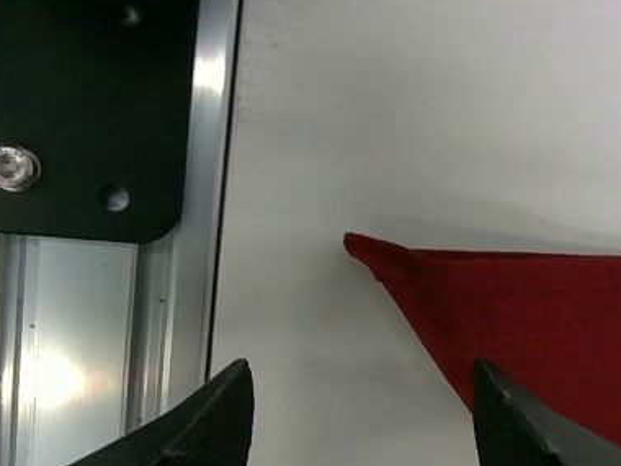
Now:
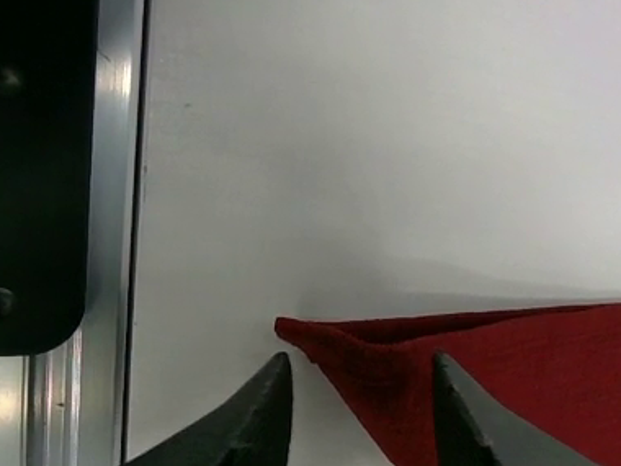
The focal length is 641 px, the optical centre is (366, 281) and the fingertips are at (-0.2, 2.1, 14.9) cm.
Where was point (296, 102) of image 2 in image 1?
[373, 46]
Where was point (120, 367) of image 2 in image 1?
[209, 271]
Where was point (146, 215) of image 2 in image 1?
[237, 139]
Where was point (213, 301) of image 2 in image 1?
[291, 216]
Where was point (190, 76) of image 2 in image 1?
[280, 20]
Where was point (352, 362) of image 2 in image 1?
[410, 274]
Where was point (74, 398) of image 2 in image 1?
[171, 296]
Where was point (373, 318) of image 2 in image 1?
[436, 248]
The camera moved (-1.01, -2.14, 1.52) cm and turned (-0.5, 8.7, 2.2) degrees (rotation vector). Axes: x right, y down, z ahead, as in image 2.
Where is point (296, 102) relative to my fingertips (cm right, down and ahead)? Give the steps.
Match in image 1: (373, 46)
Lens distortion: small
Without the rotation = (373, 46) rotated by (0.5, -8.7, -2.2) degrees = (266, 39)
Shift in y = 39 - 102 = -63 px
Pixels from centre = 39 - 281 = -242 px
Depth = (focal length * move down - pixels from centre * move ahead) / shift = (641 * (-2.14) - (-242) * 1.52) / (-63) = (-1371.74 - (-367.84)) / (-63) = -1003.9 / (-63) = 15.9 cm
Right of the camera = (x - centre x) * depth / focal length = (296 - 366) * 15.9 / 641 = -1.7 cm
Down from the camera = (y - centre y) * depth / focal length = (102 - 281) * 15.9 / 641 = -4.4 cm
From the fingertips = (right, down, depth) - fingertips = (-1.7, -4.4, 15.9) - (-0.2, 2.1, 14.9) = (-1.5, -6.5, 1.0) cm
Would the fingertips close on that exact spot? no
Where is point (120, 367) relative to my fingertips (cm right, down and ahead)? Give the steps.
Match in image 1: (209, 271)
Lens distortion: small
Without the rotation = (209, 271) rotated by (0.5, -8.7, -2.2) degrees = (101, 273)
Shift in y = 273 - 367 = -94 px
Pixels from centre = 273 - 281 = -8 px
Depth = (focal length * move down - pixels from centre * move ahead) / shift = (641 * (-2.14) - (-8) * 1.52) / (-94) = (-1371.74 - (-12.16)) / (-94) = -1359.58 / (-94) = 14.5 cm
Right of the camera = (x - centre x) * depth / focal length = (120 - 366) * 14.5 / 641 = -5.6 cm
Down from the camera = (y - centre y) * depth / focal length = (367 - 281) * 14.5 / 641 = 1.9 cm
From the fingertips = (right, down, depth) - fingertips = (-5.6, 1.9, 14.5) - (-0.2, 2.1, 14.9) = (-5.4, -0.2, -0.4) cm
Would the fingertips close on that exact spot? no
